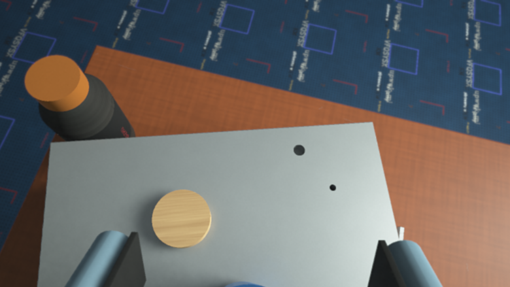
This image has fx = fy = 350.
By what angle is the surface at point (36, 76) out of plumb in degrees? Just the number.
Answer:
90
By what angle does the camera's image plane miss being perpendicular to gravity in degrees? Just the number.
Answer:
21
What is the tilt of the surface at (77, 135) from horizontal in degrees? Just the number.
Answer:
89
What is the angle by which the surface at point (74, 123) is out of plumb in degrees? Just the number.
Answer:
26
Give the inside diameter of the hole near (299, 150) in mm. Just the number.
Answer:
7
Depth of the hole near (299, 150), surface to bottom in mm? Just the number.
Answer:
7
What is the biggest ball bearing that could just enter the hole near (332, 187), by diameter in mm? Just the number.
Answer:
4
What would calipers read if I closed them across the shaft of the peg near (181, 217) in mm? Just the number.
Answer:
32
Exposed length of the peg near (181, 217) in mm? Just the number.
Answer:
8
